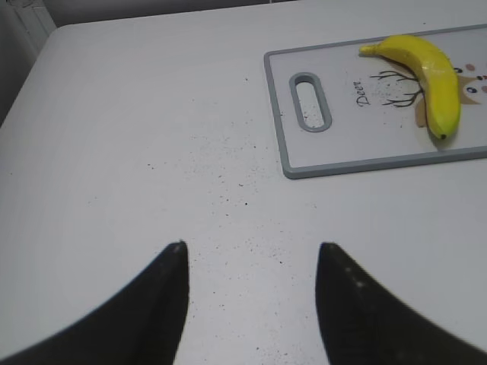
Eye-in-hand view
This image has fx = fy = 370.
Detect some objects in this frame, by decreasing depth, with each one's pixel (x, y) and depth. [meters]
1. gray cutting board: [374, 115]; 0.441 m
2. yellow banana: [437, 78]; 0.425 m

